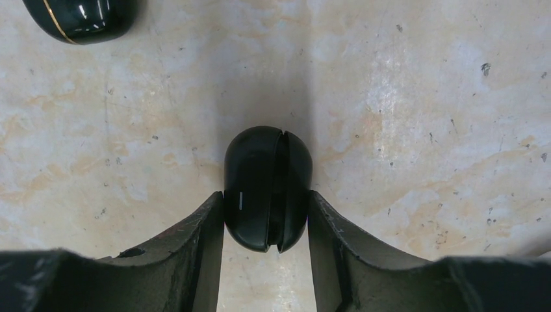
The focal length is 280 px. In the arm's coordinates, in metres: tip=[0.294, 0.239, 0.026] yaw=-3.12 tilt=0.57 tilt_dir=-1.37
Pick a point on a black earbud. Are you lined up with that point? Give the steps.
Black earbud: at (268, 159)
Where the gripper would land: (268, 196)
Offset right in the picture ≈ 0.003 m
Offset up in the picture ≈ 0.026 m
Picture right, in the arm's axes = (cos(yaw), sin(yaw)) = (cos(-3.12), sin(-3.12)) = (-1.000, -0.022)
Picture up, in the arm's axes = (-sin(yaw), cos(yaw)) = (0.022, -1.000)
Move = offset right * picture right + offset up * picture up = 0.003 * (-1.000, -0.022) + 0.026 * (0.022, -1.000) = (-0.002, -0.026) m
Goal = tip + move = (0.294, 0.239) + (-0.002, -0.026) = (0.292, 0.213) m
Length of the move = sqrt((-0.002)^2 + (-0.026)^2) = 0.026 m
Lined up (within 0.02 m)? 0.026 >= 0.02, so no
